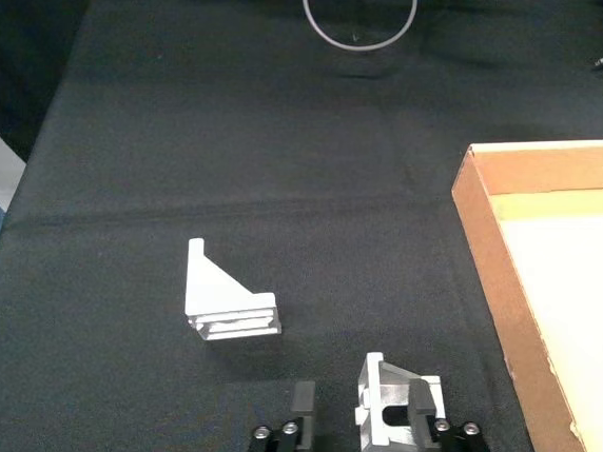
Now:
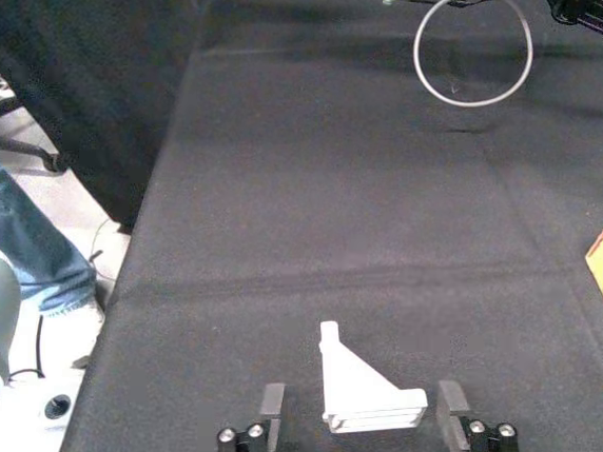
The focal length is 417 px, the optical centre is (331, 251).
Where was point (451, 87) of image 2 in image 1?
[353, 36]
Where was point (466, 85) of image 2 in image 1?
[367, 34]
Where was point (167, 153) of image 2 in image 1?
[62, 91]
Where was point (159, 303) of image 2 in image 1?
[47, 233]
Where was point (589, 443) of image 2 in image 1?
[428, 342]
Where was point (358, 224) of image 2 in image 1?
[248, 161]
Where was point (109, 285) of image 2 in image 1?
hidden
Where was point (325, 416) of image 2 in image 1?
[190, 320]
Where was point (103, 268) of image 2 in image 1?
hidden
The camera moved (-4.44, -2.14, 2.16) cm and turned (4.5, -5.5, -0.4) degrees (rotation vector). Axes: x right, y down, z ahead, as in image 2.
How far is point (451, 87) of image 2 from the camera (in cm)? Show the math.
Match in image 1: (353, 36)
Lens distortion: small
With the camera's turn undone = (353, 36) rotated by (-4.5, 5.5, 0.4) degrees = (393, 74)
Parallax in x = 393 - 451 = -58 px
Pixels from centre = 393 - 331 = 62 px
Depth = (focal length * move right - pixels from centre * move ahead) / parallax = (417 * (-4.44) - 62 * 2.16) / (-58) = (-1851.48 - 133.92) / (-58) = -1985.4 / (-58) = 34.2 cm
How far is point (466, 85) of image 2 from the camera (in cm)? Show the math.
Match in image 1: (367, 34)
Lens distortion: small
With the camera's turn undone = (367, 34) rotated by (-4.5, 5.5, 0.4) degrees = (407, 72)
Parallax in x = 407 - 466 = -59 px
Pixels from centre = 407 - 331 = 76 px
Depth = (focal length * move right - pixels from centre * move ahead) / parallax = (417 * (-4.44) - 76 * 2.16) / (-59) = (-1851.48 - 164.16) / (-59) = -2015.64 / (-59) = 34.2 cm
